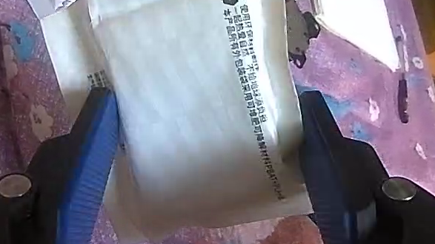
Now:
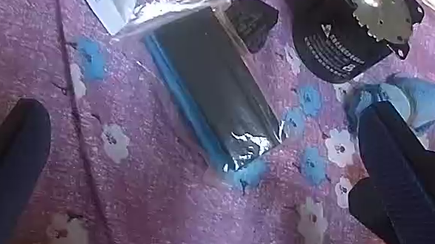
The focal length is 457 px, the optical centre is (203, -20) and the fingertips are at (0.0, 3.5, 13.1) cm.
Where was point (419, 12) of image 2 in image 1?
[316, 28]
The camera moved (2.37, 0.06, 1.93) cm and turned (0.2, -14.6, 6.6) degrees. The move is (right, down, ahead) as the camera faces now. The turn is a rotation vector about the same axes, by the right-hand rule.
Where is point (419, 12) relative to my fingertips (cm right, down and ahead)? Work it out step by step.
Match in image 1: (316, 28)
Lens distortion: too large to triangulate
Depth ≈ 27.4 cm
Right of the camera ≈ 14.1 cm
Down from the camera ≈ 2.1 cm
From the fingertips = (right, down, depth) − fingertips = (14.1, 2.1, 27.4) − (0.0, 3.5, 13.1) = (14.1, -1.4, 14.3) cm
Between the fingers? no
